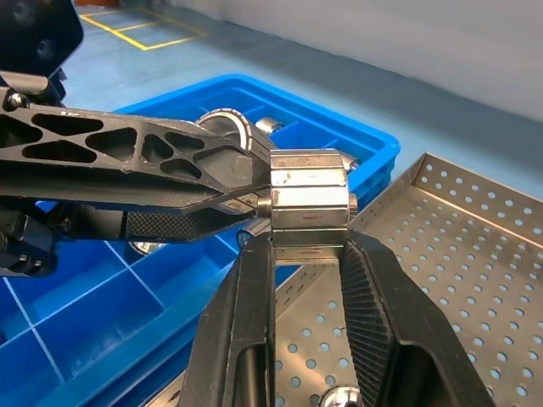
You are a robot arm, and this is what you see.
Q1. Quick sanity check: the spot at pixel x=58, y=49 more than 7 cm out from the camera?
A1. yes

Q2. Give me the depth of the spot at pixel x=84, y=228. In cm, please. Round it.
A2. 13

Q3. Pick the nearer of the spot at pixel x=190, y=368 and the spot at pixel x=456, y=196.
A3. spot at pixel x=190, y=368

Q4. From where the camera is, is the spot at pixel x=339, y=129 the more distant one compared to the spot at pixel x=41, y=125?
A4. yes

Q5. What's the z-distance of the spot at pixel x=421, y=214 from the camera in cm? Round it.
A5. 33

